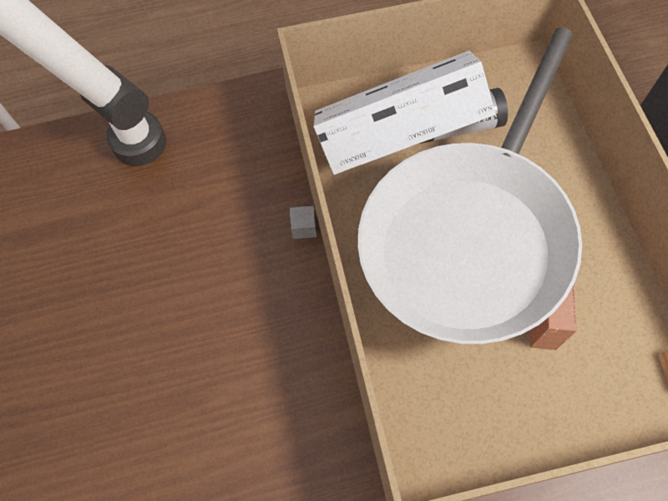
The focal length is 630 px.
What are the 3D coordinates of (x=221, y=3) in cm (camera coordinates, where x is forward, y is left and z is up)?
(191.5, 34.4, 75.5)

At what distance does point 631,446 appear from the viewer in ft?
2.296

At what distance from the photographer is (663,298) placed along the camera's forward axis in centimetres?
77.0

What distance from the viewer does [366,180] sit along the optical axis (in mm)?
852

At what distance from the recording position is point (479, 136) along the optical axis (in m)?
0.876

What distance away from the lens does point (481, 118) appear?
29.74 inches

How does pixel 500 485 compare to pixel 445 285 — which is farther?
pixel 445 285

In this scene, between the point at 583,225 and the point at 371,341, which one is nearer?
the point at 371,341

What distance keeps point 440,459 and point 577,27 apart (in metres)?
0.588

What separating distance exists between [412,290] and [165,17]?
60.12 inches

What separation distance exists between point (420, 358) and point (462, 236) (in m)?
0.154

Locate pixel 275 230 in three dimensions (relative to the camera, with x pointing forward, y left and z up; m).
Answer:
(0.828, 0.078, 0.026)

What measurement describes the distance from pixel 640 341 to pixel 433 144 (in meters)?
0.364

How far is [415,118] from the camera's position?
0.756 meters

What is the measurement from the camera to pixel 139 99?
2.575ft

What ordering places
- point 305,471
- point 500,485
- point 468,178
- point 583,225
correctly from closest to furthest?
point 500,485, point 305,471, point 468,178, point 583,225

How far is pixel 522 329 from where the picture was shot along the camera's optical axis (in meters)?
0.640
